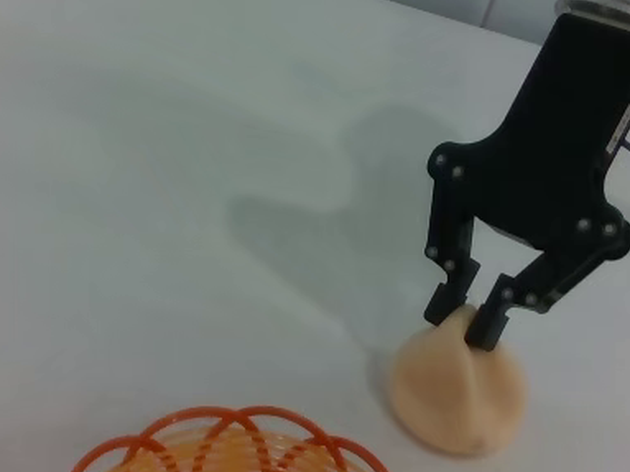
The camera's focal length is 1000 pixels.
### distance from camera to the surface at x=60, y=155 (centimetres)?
It's about 54.4 centimetres away.

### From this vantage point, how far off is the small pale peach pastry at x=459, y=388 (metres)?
That's 0.446 metres.

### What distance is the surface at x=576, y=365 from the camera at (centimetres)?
It's about 52.4 centimetres away.

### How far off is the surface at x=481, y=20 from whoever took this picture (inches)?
It's 34.2 inches away.

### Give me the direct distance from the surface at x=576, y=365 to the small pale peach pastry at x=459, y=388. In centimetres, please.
Approximately 10.4 centimetres.

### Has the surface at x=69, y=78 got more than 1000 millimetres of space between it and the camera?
Nope

